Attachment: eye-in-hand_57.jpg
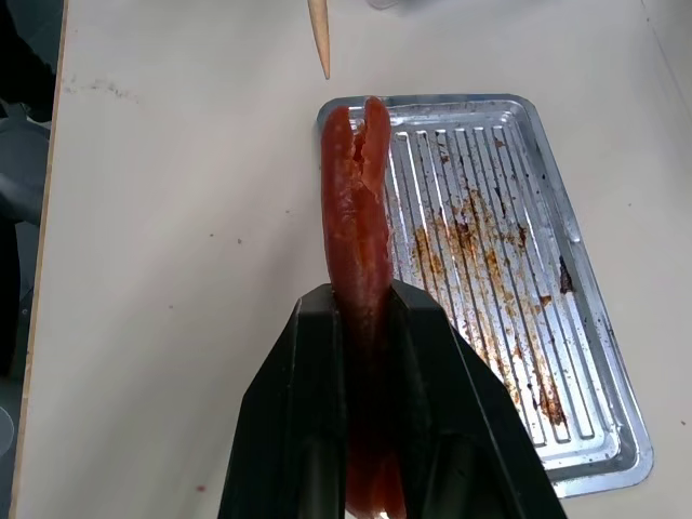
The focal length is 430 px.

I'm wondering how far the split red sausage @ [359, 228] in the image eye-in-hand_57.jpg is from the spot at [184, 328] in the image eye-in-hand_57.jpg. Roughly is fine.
16 cm
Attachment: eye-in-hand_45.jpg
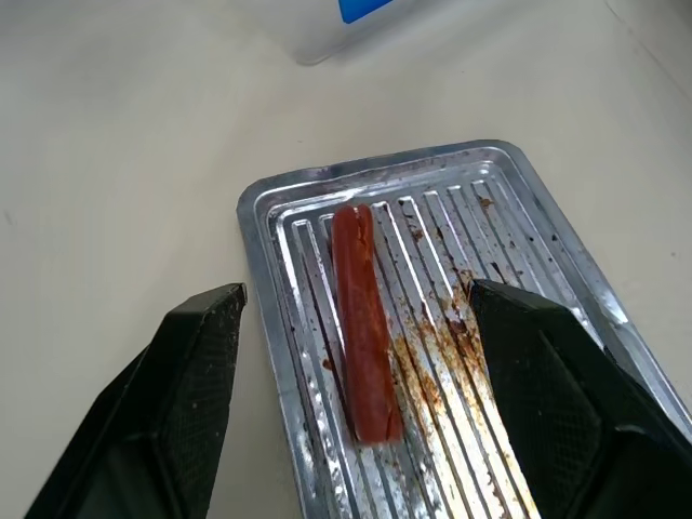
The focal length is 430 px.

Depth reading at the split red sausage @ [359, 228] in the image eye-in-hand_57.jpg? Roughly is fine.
9 cm
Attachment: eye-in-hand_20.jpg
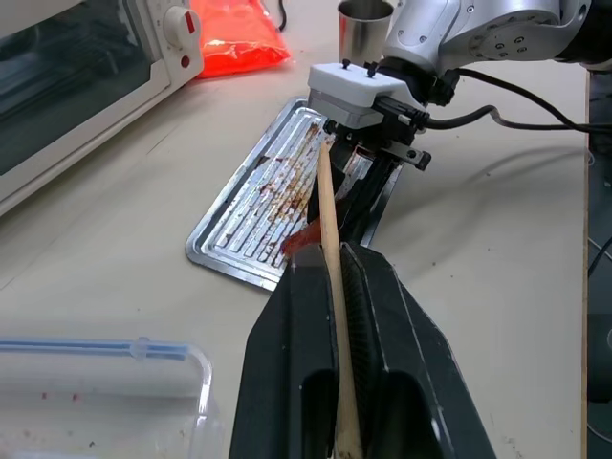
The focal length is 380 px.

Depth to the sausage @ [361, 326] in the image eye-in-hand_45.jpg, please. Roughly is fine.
16 cm
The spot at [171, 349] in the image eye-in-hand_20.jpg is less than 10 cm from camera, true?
nope
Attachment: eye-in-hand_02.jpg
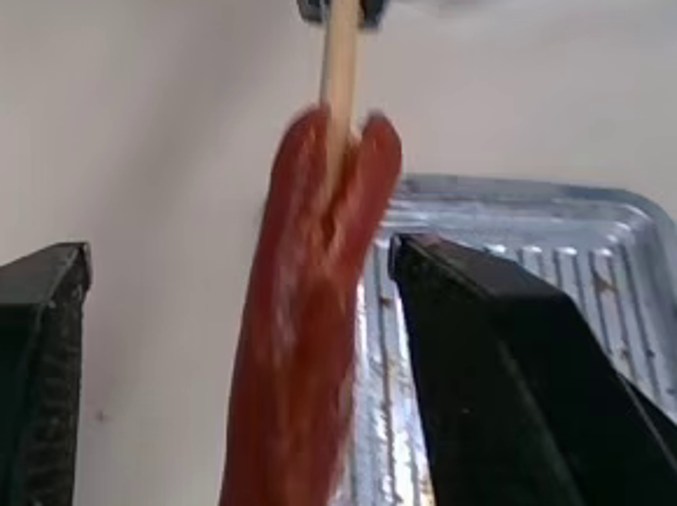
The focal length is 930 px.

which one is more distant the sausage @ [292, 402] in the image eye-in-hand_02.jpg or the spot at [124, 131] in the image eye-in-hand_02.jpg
the spot at [124, 131] in the image eye-in-hand_02.jpg
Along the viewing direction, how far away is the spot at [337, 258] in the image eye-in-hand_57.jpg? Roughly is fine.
9 cm
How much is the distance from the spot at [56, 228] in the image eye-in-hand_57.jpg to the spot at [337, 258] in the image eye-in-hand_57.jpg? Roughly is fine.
21 cm
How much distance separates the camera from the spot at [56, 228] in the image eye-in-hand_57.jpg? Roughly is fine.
23 cm
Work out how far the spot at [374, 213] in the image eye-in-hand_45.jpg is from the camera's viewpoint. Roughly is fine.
19 cm
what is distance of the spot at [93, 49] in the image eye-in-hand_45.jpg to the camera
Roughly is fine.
24 cm
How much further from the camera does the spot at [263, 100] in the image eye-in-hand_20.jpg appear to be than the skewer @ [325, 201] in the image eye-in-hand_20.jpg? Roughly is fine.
30 cm
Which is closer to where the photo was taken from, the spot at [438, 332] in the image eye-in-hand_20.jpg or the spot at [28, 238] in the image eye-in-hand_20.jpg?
the spot at [438, 332] in the image eye-in-hand_20.jpg
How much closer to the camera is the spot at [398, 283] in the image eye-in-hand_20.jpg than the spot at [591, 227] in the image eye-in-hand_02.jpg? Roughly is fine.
25 cm
